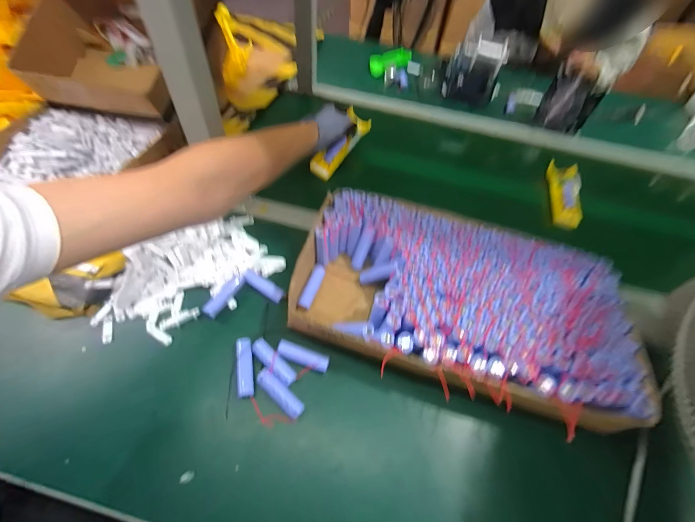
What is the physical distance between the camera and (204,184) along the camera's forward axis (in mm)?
311

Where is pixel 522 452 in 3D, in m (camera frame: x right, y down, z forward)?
(0.210, 0.229, 0.366)

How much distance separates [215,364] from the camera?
0.391 m

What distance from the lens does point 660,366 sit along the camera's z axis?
0.423m

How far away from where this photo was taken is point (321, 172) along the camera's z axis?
0.585m

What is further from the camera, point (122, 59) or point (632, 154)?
point (632, 154)

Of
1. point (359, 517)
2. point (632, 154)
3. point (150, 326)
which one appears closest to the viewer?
point (359, 517)

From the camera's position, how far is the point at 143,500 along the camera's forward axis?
0.992 ft

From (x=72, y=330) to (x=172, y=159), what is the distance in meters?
0.270

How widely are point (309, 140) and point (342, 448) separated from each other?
1.426ft

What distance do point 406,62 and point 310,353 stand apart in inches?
36.51

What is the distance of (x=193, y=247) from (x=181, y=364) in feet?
0.538

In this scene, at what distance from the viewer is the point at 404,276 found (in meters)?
0.394

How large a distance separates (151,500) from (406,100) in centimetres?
89.8

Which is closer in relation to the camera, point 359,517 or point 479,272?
point 359,517

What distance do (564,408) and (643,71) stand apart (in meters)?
1.454

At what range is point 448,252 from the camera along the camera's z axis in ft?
1.383

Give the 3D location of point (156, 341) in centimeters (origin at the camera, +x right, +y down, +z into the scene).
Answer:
(-24.3, 10.2, 38.8)

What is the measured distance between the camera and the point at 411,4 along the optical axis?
108.4 centimetres

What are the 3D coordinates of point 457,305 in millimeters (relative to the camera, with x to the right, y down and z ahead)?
(134, 54, 374)

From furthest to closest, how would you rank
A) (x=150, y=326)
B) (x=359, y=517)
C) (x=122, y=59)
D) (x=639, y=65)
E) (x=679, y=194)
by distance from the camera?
(x=639, y=65), (x=679, y=194), (x=122, y=59), (x=150, y=326), (x=359, y=517)

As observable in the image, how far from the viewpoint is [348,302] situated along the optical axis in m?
0.428

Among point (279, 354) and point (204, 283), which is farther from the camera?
point (204, 283)
